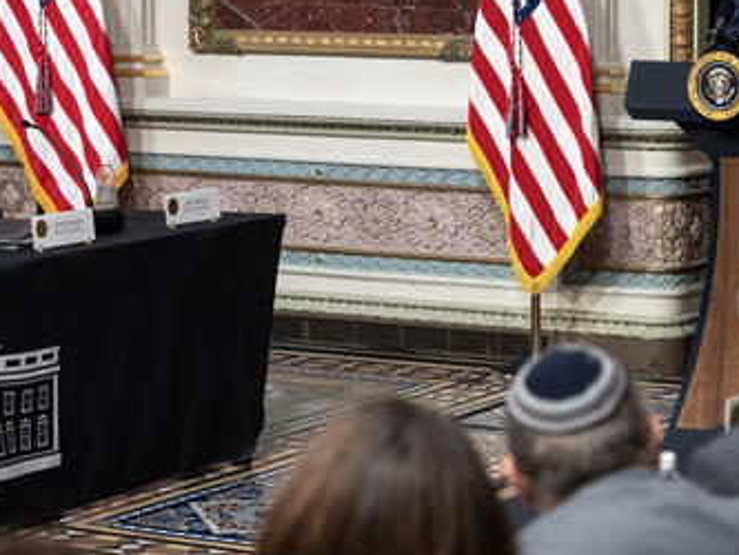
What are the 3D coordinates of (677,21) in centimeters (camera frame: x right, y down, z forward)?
(117, -97, 849)

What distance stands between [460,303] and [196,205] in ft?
7.06

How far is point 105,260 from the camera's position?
6.70 metres

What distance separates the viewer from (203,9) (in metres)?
9.62

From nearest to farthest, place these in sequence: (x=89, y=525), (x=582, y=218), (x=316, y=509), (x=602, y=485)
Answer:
(x=316, y=509), (x=602, y=485), (x=89, y=525), (x=582, y=218)

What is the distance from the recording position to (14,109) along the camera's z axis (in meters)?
9.61

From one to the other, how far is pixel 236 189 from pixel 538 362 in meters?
7.11

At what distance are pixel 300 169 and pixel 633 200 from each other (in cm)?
152

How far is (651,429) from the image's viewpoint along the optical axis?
258 centimetres

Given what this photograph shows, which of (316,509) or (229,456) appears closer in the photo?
(316,509)

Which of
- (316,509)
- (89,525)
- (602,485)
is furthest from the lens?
(89,525)

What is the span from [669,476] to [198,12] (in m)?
7.12

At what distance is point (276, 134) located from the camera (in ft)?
30.9

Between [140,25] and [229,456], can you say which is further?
[140,25]

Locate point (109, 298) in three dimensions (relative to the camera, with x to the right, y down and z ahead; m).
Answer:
(-0.77, 0.06, 6.73)

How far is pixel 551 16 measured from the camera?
8.44 metres

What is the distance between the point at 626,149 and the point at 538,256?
21.3 inches

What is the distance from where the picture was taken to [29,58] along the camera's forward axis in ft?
31.4

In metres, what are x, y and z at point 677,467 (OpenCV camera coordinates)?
(0.53, 0.33, 3.87)

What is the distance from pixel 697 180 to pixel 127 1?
8.78 ft

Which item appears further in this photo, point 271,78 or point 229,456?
point 271,78

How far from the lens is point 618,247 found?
8698 mm

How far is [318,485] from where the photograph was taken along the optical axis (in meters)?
2.09
